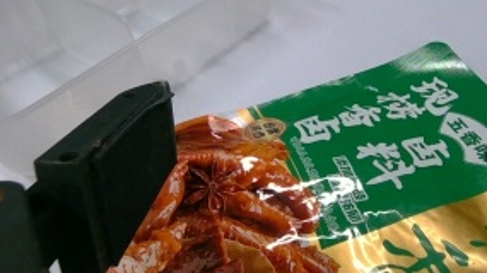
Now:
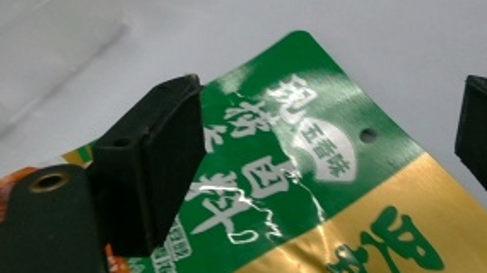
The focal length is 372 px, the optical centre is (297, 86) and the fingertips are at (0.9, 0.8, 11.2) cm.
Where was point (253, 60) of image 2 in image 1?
[396, 61]
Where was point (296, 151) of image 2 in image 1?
[444, 137]
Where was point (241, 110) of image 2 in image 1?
[390, 98]
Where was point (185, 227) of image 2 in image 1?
[360, 178]
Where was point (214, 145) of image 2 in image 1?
[373, 121]
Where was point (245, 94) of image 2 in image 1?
[391, 87]
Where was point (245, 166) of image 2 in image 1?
[403, 141]
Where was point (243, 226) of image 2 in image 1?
[409, 185]
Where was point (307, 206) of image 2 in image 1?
[462, 180]
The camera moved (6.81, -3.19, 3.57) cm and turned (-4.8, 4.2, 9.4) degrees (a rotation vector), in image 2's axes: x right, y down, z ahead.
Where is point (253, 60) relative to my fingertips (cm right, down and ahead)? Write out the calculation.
In image 1: (396, 61)
Lens distortion: small
Without the rotation = (396, 61) rotated by (4.8, -4.2, -9.4) degrees = (360, 17)
Disparity in x = 360 - 253 = 107 px
Pixels from centre = 360 - 297 = 63 px
Depth = (focal length * move right - pixels from centre * move ahead) / disparity = (372 * 6.81 - 63 * 3.57) / 107 = (2533.32 - 224.91) / 107 = 2308.41 / 107 = 21.6 cm
Right of the camera = (x - centre x) * depth / focal length = (253 - 297) * 21.6 / 372 = -2.6 cm
Down from the camera = (y - centre y) * depth / focal length = (60 - 86) * 21.6 / 372 = -1.5 cm
From the fingertips = (right, down, depth) - fingertips = (-2.6, -1.5, 21.6) - (0.9, 0.8, 11.2) = (-3.5, -2.3, 10.4) cm
Between the fingers? no
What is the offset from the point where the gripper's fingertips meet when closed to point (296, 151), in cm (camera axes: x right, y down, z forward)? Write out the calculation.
In image 1: (444, 137)
Lens distortion: small
Without the rotation = (444, 137) rotated by (4.8, -4.2, -9.4) degrees = (416, 83)
Disparity in x = 416 - 296 = 120 px
Pixels from centre = 416 - 297 = 119 px
Depth = (focal length * move right - pixels from centre * move ahead) / disparity = (372 * 6.81 - 119 * 3.57) / 120 = (2533.32 - 424.83) / 120 = 2108.49 / 120 = 17.6 cm
Right of the camera = (x - centre x) * depth / focal length = (296 - 297) * 17.6 / 372 = 0.0 cm
Down from the camera = (y - centre y) * depth / focal length = (151 - 86) * 17.6 / 372 = 3.1 cm
From the fingertips = (right, down, depth) - fingertips = (0.0, 3.1, 17.6) - (0.9, 0.8, 11.2) = (-0.9, 2.3, 6.4) cm
Between the fingers? no
